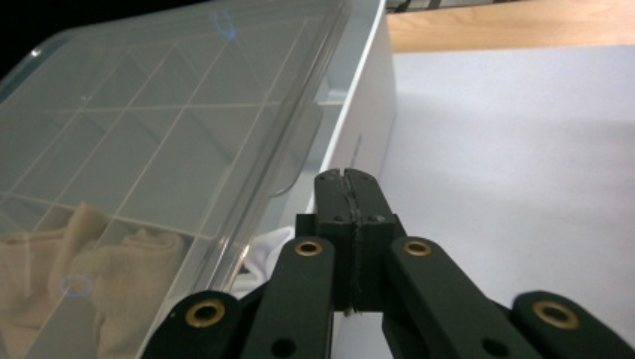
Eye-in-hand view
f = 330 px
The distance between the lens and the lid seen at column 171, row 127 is 8.2 inches.
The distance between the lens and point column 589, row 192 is 5.9 inches.
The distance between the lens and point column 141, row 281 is 5.3 inches.
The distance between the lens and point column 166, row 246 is 5.6 inches.
